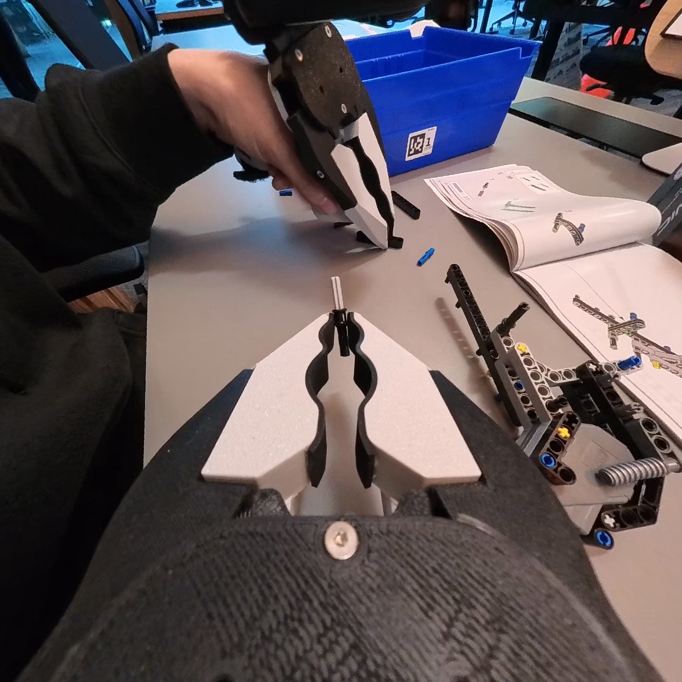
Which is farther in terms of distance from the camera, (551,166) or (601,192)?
(551,166)

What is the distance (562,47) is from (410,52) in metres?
2.399

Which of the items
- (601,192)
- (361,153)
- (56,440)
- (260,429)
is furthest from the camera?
(601,192)

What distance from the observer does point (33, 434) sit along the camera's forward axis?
0.141 meters

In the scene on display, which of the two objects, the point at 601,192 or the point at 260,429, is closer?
the point at 260,429

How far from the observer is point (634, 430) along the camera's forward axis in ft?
0.427

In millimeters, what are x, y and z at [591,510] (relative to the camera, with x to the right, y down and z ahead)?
(104, 70, 119)

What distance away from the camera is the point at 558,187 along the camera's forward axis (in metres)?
0.331

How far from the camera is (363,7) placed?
141 millimetres

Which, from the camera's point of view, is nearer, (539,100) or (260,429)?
(260,429)

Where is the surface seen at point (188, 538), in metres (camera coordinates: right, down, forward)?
(-0.026, 0.034, 0.050)

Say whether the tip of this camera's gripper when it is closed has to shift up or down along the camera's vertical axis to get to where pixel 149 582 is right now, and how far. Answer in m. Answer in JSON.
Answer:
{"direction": "down", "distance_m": 0.052}

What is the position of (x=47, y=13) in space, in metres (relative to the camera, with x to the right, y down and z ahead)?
(-0.708, -0.791, 0.691)

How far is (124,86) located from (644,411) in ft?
1.295

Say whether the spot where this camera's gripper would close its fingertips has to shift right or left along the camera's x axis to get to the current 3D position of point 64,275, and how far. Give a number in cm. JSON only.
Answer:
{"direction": "left", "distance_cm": 32.0}

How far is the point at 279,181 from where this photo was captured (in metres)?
0.248

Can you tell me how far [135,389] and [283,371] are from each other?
17.6 centimetres

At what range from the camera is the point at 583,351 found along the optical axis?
0.200 m

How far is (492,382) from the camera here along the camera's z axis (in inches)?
7.45

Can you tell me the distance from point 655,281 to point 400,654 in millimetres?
322

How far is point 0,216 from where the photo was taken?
8.57 inches

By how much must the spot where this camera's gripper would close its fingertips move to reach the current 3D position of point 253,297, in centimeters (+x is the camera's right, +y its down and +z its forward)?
(-7.6, -2.3, 9.8)

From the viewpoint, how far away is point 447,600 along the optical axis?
0.043m

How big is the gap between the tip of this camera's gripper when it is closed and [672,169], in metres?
0.468

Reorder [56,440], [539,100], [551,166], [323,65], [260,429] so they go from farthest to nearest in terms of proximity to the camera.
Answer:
[539,100], [551,166], [323,65], [56,440], [260,429]

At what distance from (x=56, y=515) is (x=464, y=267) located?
31.9 centimetres

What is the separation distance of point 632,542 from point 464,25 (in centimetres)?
425.3
